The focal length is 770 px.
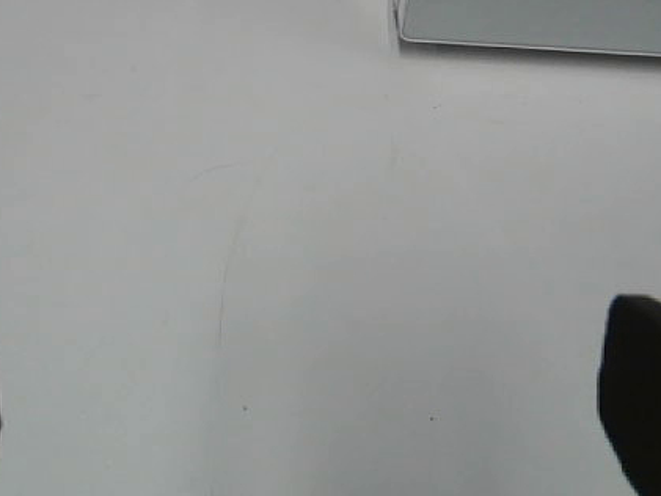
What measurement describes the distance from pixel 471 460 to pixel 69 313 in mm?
218

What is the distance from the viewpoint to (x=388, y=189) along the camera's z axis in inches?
18.56

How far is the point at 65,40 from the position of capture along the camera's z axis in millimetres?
534

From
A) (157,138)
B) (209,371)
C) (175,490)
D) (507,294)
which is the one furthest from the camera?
(157,138)

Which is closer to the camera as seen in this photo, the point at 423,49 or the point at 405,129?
the point at 405,129

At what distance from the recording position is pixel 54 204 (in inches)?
17.80

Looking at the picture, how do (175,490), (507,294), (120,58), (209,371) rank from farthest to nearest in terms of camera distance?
(120,58) > (507,294) > (209,371) > (175,490)

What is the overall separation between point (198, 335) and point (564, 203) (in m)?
0.231

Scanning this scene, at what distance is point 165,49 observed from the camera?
534 millimetres

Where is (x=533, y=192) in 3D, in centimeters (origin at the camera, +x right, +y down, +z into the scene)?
(12.3, -3.4, 47.6)

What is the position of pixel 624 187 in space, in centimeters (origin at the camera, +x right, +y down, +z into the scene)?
(17.9, -3.7, 48.1)

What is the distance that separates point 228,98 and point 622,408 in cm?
42.4

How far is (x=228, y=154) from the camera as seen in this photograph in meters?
0.481

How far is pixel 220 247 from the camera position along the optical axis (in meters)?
0.441

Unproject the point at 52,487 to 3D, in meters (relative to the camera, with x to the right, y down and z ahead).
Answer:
(-0.127, 0.109, 0.363)

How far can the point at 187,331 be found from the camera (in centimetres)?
41.0

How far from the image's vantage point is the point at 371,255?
17.46 inches

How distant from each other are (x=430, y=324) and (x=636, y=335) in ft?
1.014

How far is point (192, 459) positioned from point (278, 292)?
0.323ft

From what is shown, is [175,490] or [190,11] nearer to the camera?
[175,490]

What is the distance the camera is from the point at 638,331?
4.44 inches

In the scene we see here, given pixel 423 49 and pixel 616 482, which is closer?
pixel 616 482

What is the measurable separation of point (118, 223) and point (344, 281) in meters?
0.136
